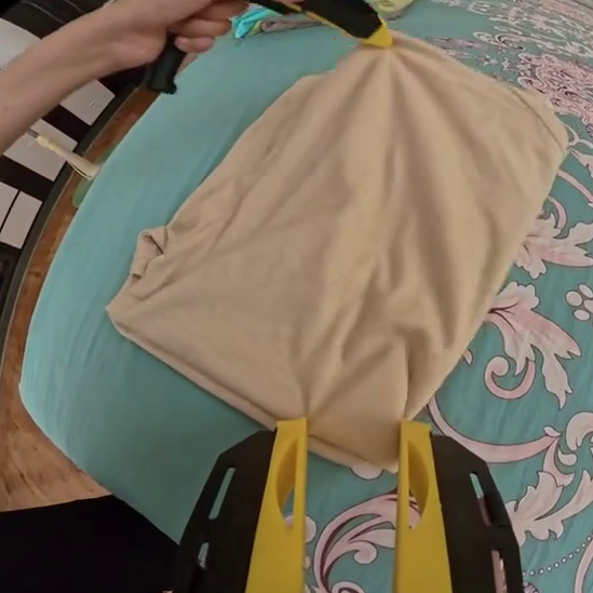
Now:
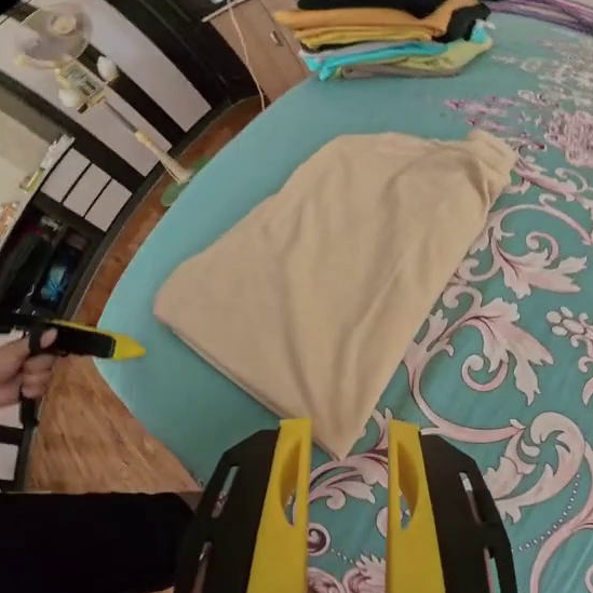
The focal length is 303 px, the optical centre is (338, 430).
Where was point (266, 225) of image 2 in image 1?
[199, 210]
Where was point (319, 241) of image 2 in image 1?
[274, 223]
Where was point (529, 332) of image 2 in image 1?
[552, 319]
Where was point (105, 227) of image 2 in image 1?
[20, 244]
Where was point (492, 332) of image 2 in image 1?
[511, 325]
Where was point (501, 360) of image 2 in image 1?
[527, 358]
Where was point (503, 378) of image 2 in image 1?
[532, 380]
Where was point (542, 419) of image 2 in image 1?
[576, 421]
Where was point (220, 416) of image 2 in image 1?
[195, 471]
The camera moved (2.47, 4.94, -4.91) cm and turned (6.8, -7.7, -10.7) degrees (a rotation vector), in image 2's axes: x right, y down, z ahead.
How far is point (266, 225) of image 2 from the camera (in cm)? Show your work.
Same point in image 1: (199, 210)
Lens distortion: too large to triangulate
Depth by eye ≈ 28.2 cm
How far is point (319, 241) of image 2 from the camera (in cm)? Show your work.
Same point in image 1: (274, 223)
Lens distortion: too large to triangulate
Depth by eye ≈ 25.4 cm
